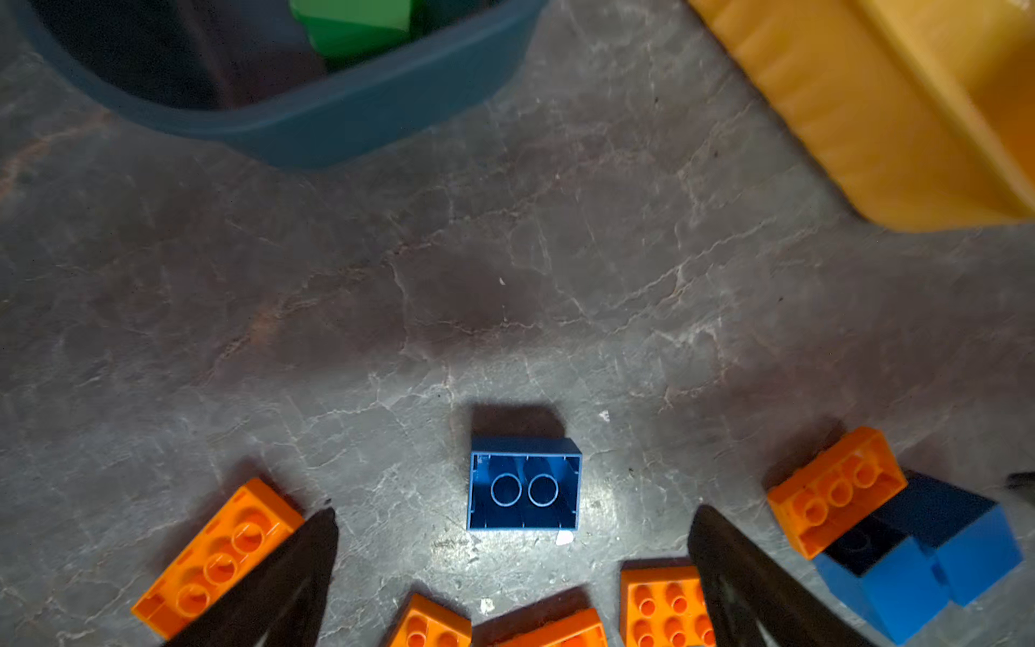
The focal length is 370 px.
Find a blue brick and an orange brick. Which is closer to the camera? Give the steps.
Blue brick: at (526, 473), depth ≈ 16.0 cm
Orange brick: at (853, 477), depth ≈ 18.2 cm
Comparison: 16.0 < 18.2
Closer: blue brick
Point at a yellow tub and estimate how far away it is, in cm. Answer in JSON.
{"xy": [900, 84], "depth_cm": 12.9}
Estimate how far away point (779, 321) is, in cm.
18.9
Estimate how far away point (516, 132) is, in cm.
17.1
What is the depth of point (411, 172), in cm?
16.7
